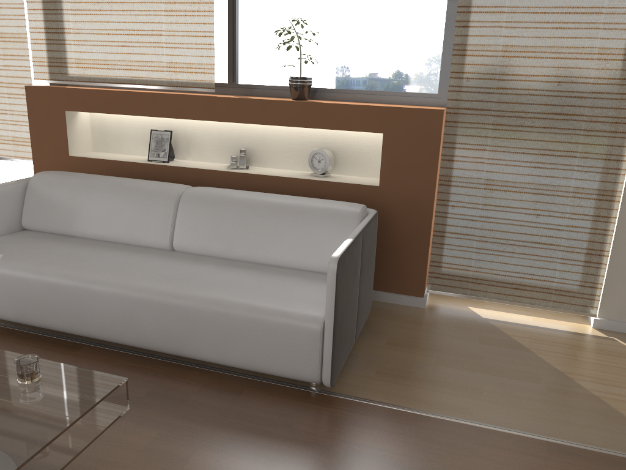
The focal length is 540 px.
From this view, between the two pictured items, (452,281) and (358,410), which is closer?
(358,410)

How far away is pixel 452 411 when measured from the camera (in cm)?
233

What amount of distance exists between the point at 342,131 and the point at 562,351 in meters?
1.82

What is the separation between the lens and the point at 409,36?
3.32 meters

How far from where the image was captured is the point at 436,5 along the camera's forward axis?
3229 mm

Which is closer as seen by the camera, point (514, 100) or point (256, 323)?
point (256, 323)

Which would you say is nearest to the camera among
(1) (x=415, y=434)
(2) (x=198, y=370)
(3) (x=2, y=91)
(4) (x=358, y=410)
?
(1) (x=415, y=434)

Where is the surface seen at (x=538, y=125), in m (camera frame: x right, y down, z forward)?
(1.25, -0.60, 2.99)

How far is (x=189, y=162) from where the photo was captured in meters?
3.81

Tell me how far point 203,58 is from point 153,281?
1617 mm

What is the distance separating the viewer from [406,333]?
3.01 meters

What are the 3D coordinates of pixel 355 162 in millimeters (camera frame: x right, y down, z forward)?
(276, -471, 3522)

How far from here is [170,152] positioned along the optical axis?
3847 millimetres

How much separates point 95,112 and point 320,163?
1.60 m

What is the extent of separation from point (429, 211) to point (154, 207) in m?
1.60

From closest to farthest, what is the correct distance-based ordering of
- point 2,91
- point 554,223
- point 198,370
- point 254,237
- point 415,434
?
point 415,434
point 198,370
point 254,237
point 554,223
point 2,91

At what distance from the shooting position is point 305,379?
2.37 metres

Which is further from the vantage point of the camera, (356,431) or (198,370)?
(198,370)

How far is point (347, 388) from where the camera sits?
2460mm

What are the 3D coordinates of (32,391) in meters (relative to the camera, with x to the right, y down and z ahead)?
(-0.94, 0.53, 1.83)

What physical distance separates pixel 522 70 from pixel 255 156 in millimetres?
1753

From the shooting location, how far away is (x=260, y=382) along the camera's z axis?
248cm

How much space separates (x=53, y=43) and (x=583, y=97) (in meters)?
3.41
